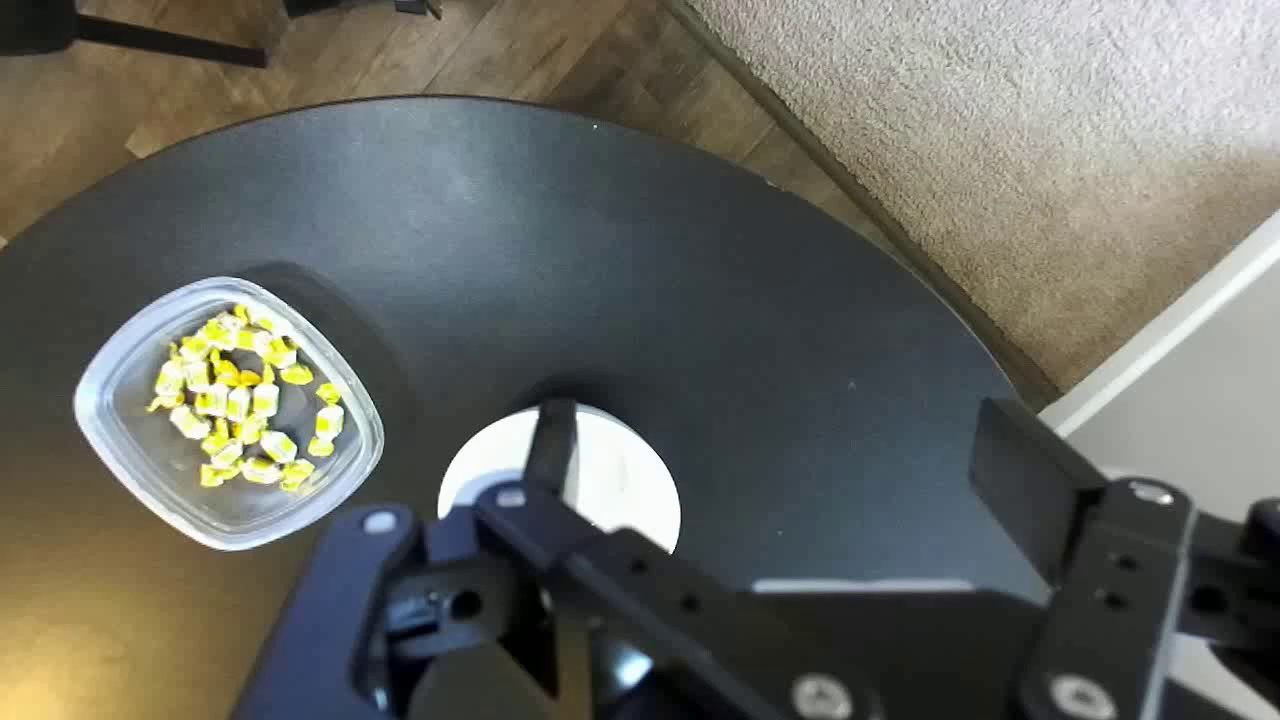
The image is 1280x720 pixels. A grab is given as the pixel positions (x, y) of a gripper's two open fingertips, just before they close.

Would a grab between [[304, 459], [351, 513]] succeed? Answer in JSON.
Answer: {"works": true}

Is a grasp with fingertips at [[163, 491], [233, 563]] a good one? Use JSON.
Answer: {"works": false, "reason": "finger_hits_object"}

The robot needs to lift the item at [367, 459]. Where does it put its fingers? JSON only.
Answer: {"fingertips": [[285, 427], [349, 508]]}

